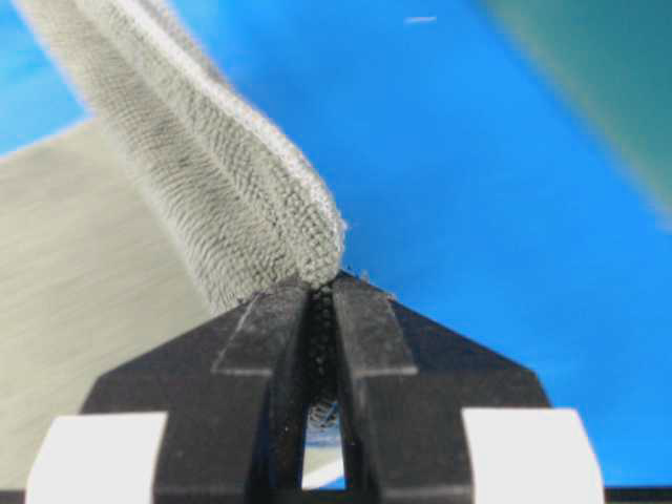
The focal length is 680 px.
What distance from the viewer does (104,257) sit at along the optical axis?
0.32 m

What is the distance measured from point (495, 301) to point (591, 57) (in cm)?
14.2

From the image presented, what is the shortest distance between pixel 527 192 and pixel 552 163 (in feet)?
0.08

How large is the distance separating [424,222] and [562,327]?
0.292 feet

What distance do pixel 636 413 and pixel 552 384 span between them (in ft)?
0.14

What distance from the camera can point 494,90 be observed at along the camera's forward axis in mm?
396

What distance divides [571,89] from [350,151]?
0.431 ft

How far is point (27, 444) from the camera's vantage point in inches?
12.19

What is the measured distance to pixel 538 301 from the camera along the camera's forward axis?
0.35 meters

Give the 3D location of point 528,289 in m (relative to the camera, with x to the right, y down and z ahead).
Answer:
(0.102, 0.014, 0.355)

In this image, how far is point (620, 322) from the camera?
0.35 m

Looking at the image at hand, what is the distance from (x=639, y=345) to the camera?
13.59 inches

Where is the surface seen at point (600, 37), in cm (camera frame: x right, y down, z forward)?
(13.9, -11.6, 35.3)

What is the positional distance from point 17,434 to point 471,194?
256 mm

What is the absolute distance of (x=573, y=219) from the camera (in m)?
0.37

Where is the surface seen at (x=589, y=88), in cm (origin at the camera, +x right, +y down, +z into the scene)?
(14.2, -9.6, 37.7)

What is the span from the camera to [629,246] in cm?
36.3

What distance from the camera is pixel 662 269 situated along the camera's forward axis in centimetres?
35.9
